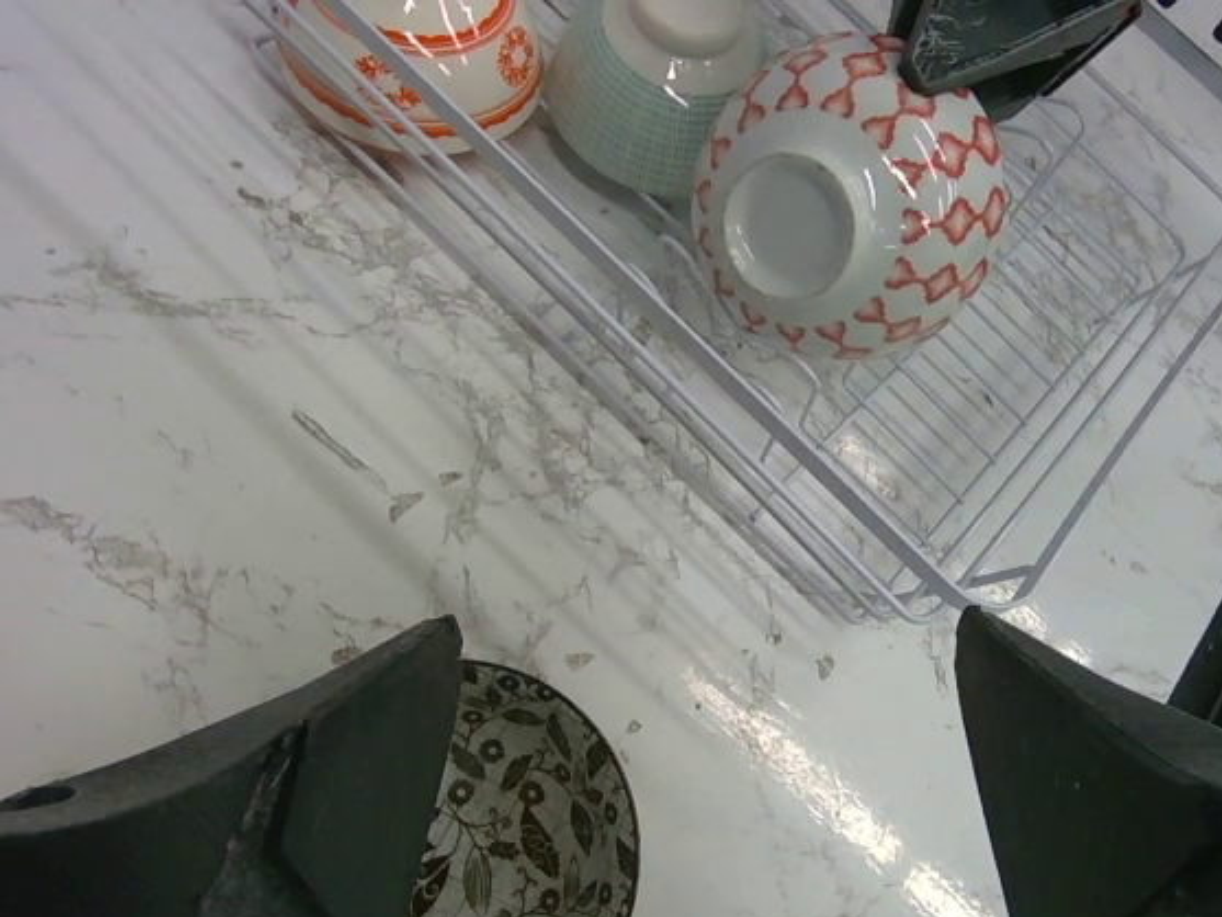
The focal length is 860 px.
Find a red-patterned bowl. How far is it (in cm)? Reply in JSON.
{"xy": [852, 198], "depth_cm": 28.8}
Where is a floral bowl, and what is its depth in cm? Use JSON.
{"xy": [510, 878], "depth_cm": 29.4}
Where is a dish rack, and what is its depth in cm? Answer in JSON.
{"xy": [933, 575], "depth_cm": 26.6}
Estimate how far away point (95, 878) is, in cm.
6.3
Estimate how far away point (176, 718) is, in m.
0.292
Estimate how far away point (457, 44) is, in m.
0.344
